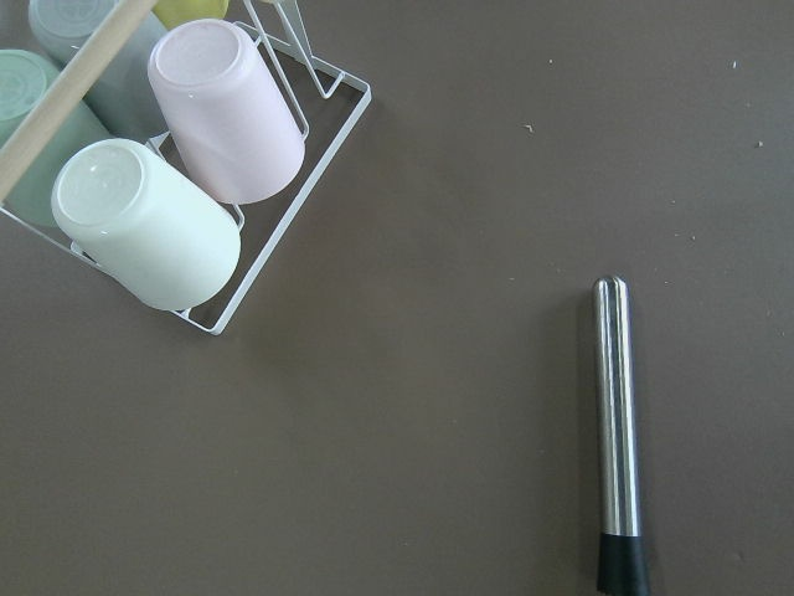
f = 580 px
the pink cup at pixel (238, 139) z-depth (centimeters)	31.5
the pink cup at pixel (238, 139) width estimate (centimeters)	6.3
